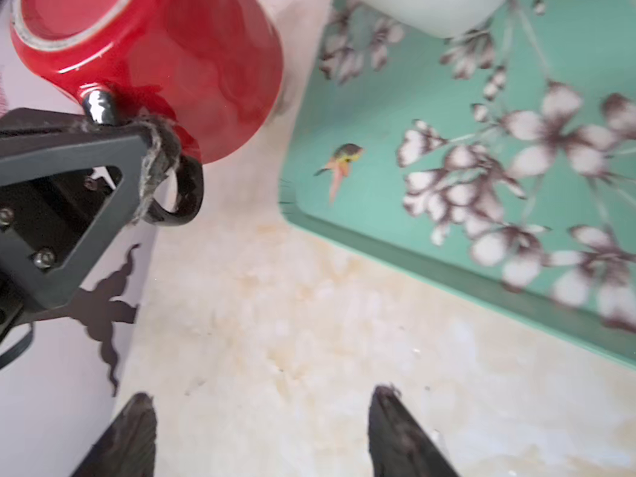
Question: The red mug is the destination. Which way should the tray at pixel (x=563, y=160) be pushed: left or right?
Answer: left

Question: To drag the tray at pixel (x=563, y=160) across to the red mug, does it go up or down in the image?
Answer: up

